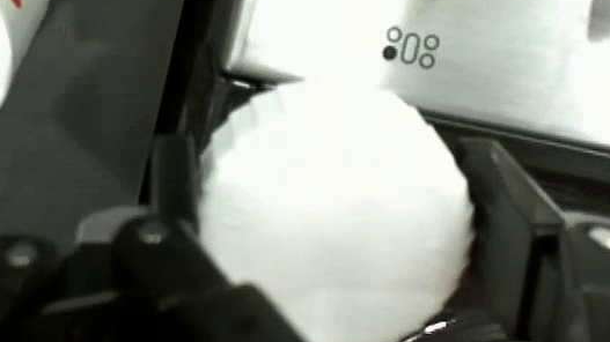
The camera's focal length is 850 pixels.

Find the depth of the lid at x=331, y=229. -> ~6.4 inches
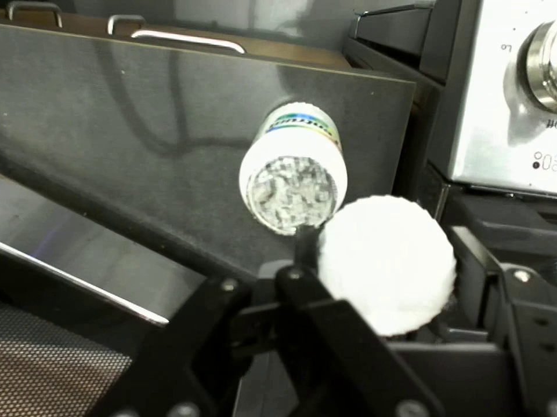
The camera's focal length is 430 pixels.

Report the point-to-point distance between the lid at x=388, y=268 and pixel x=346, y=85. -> ~6.1 inches
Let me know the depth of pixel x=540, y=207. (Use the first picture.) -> ~5.7 inches
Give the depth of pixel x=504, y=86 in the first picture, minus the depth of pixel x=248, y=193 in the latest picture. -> 1.2 inches
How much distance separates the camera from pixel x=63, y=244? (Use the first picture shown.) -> ~12.9 inches
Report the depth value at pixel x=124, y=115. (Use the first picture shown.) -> ~12.0 inches
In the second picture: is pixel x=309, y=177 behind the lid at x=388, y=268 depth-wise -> yes
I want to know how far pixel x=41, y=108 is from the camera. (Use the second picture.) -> ~11.9 inches
